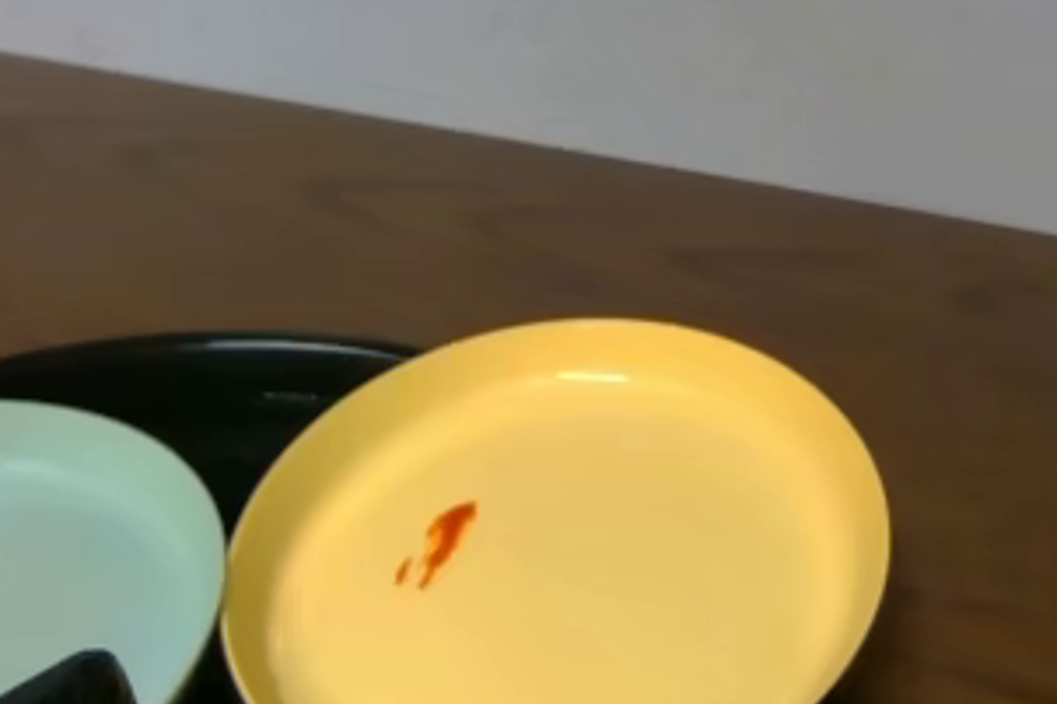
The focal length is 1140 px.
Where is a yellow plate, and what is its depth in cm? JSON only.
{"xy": [554, 590], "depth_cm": 32.2}
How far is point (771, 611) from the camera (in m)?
0.31
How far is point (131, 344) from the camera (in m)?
0.41
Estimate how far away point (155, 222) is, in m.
0.54
